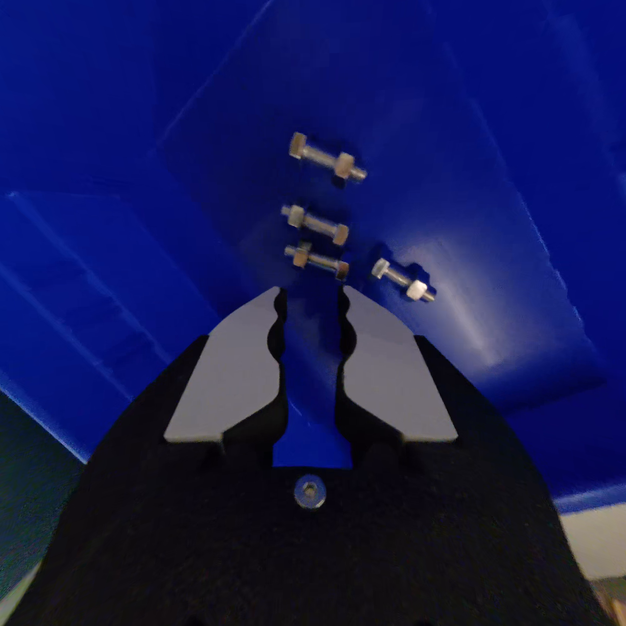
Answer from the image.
Input: Depth of the blue plastic bin near (135,169) from the viewer?
a: 4.9 centimetres b: 15.5 centimetres c: 8.7 centimetres
Output: b: 15.5 centimetres
Input: distance camera the surface at (440,194)
a: 13.3 centimetres b: 7.8 centimetres
Output: a: 13.3 centimetres
Input: depth from camera for the surface at (231,239)
a: 8.2 centimetres b: 16.5 centimetres
Output: b: 16.5 centimetres
Input: camera to the surface at (369,138) longer than camera to the surface at (378,324)?
a: Yes b: No
Output: a: Yes
